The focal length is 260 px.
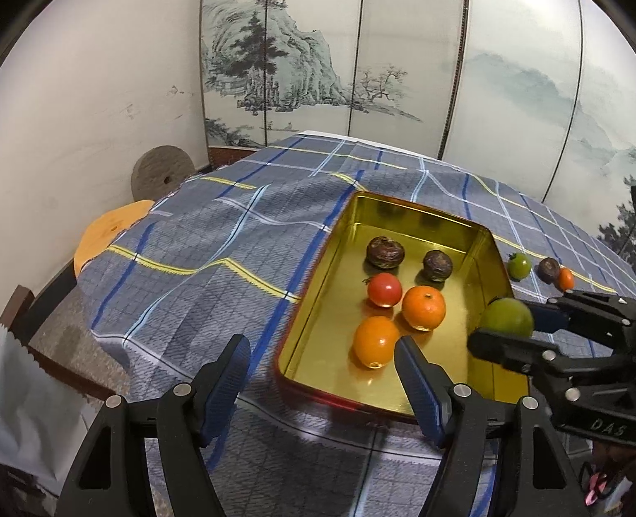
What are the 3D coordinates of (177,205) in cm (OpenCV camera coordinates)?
(-22.0, -8.5, 34.9)

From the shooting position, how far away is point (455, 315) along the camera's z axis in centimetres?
22.3

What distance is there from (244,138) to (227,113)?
209 mm

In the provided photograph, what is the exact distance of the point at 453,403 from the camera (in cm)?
6.4

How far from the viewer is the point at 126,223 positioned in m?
0.587

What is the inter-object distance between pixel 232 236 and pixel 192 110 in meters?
1.601

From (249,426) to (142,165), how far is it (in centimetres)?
150.9

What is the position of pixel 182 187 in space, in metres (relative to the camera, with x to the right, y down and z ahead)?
(-0.239, -0.129, 0.393)

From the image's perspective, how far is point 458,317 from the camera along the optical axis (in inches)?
8.69

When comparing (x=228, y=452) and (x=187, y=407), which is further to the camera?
(x=228, y=452)

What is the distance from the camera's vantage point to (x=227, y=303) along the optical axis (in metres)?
0.205

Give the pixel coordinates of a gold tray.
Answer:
(407,405)

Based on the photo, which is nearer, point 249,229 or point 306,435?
point 306,435

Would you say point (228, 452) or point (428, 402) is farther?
point (228, 452)

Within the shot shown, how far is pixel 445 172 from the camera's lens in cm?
43.9

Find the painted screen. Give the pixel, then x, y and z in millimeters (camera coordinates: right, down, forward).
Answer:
[362, 66], at (196, -879, 903)

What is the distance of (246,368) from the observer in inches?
4.00

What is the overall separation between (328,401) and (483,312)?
4.08 inches

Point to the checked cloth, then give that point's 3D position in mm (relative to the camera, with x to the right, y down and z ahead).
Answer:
[221,256], at (-96, -2, 241)

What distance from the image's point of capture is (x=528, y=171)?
27.65 inches
